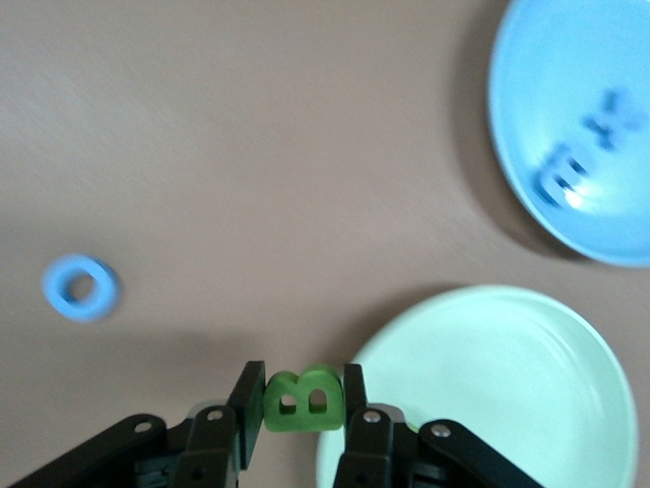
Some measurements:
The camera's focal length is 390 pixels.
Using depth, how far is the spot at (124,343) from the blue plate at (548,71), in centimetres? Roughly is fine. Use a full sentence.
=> The spot at (124,343) and the blue plate at (548,71) are 30 centimetres apart.
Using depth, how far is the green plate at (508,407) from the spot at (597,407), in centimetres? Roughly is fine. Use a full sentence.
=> The green plate at (508,407) and the spot at (597,407) are 6 centimetres apart.
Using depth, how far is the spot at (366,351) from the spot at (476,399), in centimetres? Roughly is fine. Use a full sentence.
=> The spot at (366,351) and the spot at (476,399) are 8 centimetres apart.
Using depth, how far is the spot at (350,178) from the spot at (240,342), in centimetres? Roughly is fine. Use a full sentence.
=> The spot at (350,178) and the spot at (240,342) are 12 centimetres apart.
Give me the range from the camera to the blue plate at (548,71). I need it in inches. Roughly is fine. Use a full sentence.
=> Measured from the camera, the blue plate at (548,71) is 9 inches away.
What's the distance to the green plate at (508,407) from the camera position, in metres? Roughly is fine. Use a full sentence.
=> From the viewpoint of this photo, the green plate at (508,407) is 0.25 metres away.
